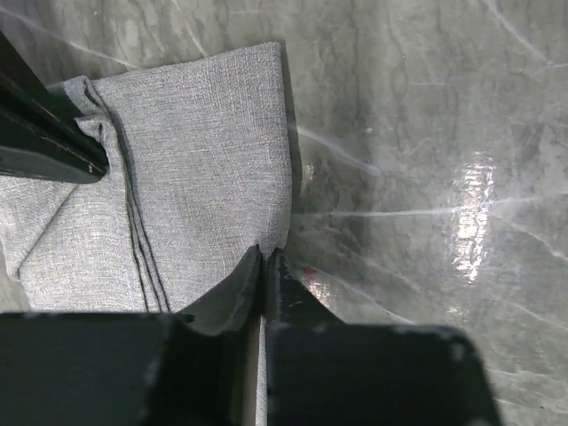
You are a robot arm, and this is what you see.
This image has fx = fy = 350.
Input: Need depth of the surface at (536, 313) from the camera.
A) 20.5 cm
B) 13.0 cm
C) 8.2 cm
Output: B
Input: Need depth of the surface at (248, 87) from the camera.
A) 20.4 cm
B) 13.3 cm
Output: B
Input: the surface at (475, 389) vs the surface at (38, 19), which is further away
A) the surface at (38, 19)
B) the surface at (475, 389)
Output: A
Input: The surface at (427, 124) and the surface at (536, 313): distance?
A) 4.5 cm
B) 8.3 cm
Output: B
Input: Estimate how far the surface at (241, 114) lies from the surface at (475, 389) in the physical scene.
A) 26.2 cm
B) 5.8 cm
C) 12.4 cm
Output: C
Input: Compute the depth of the surface at (298, 37) in camera coordinates.
A) 12.6 cm
B) 5.9 cm
Output: A
